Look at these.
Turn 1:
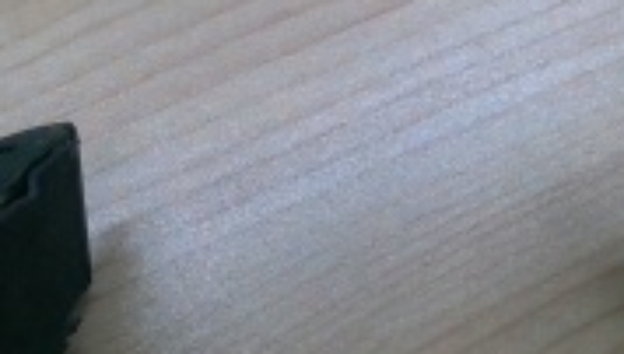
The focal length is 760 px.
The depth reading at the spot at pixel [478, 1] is 4.9 inches.
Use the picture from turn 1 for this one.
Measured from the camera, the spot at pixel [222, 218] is 4.3 inches away.
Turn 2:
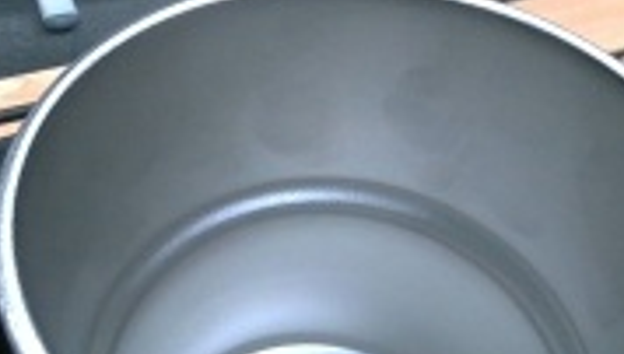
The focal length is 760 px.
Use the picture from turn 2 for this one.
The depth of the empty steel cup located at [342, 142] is 4.3 inches.
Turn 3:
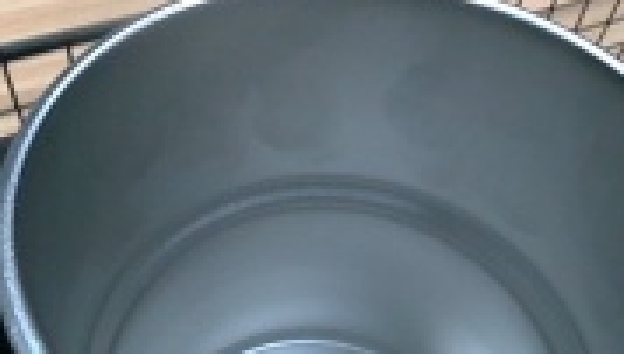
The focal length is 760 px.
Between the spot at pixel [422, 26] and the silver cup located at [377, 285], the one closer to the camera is the spot at pixel [422, 26].
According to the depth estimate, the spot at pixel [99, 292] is 3.6 inches from the camera.
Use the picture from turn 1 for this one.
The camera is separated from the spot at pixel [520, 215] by 4.3 inches.
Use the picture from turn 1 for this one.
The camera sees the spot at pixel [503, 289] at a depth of 4.1 inches.
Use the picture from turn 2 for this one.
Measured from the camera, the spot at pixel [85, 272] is 3.5 inches away.
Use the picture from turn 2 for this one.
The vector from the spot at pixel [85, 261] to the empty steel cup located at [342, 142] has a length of 1.6 inches.
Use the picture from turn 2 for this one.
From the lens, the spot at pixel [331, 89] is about 4.0 inches away.
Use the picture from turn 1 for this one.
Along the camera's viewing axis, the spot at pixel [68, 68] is 4.7 inches out.
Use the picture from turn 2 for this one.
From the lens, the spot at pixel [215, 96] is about 3.8 inches away.
